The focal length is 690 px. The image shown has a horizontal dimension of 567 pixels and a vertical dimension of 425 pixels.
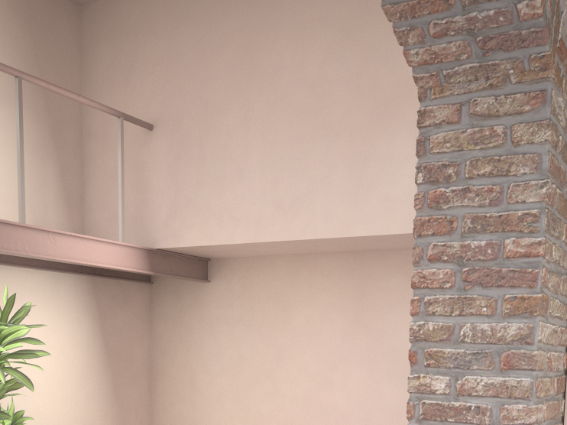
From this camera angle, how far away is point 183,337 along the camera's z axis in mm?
6523

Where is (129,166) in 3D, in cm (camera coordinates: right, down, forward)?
(-125, -34, 620)

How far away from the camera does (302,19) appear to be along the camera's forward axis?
5.44m

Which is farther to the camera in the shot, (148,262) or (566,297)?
(148,262)

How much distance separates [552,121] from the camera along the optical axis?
203cm

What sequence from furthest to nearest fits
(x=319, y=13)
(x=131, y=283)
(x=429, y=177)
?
(x=131, y=283) > (x=319, y=13) > (x=429, y=177)

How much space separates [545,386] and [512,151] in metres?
0.67

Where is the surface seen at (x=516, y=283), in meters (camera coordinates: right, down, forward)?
(0.65, 0.19, 1.94)

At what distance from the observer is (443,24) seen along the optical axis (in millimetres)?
2023

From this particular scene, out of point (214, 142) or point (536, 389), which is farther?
point (214, 142)

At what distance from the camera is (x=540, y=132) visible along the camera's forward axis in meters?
1.99

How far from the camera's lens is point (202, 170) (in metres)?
5.76

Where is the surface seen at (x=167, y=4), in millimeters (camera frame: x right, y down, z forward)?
(-870, -1516, 6184)

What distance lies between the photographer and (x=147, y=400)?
21.7 feet

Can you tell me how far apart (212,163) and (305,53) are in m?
1.05

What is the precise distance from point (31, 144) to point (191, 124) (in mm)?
1313

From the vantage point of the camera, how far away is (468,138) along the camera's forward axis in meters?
2.11

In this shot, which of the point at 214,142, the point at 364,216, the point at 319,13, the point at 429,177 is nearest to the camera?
the point at 429,177

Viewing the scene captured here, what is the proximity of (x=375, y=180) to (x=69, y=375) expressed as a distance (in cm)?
307

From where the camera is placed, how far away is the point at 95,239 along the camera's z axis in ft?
17.8

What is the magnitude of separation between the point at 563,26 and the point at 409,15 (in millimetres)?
452

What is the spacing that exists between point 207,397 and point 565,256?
465 centimetres

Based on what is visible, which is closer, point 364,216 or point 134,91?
point 364,216
